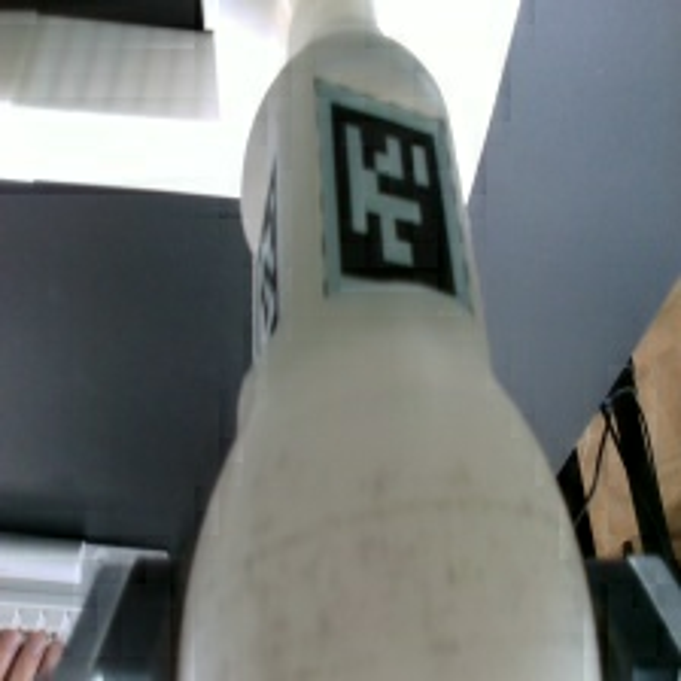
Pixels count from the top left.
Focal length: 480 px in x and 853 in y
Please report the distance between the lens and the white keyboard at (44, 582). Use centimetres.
40.9 cm
